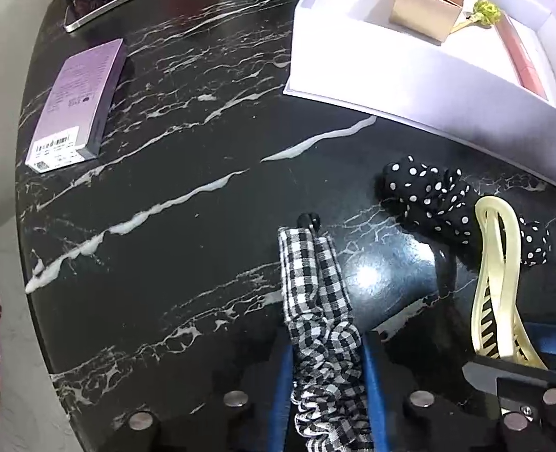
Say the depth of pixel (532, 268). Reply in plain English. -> Roughly 13.1 cm from the viewpoint.
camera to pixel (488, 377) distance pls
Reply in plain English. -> 9.5 cm, roughly.
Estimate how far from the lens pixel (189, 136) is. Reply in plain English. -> It's roughly 15.6 cm from the lens.
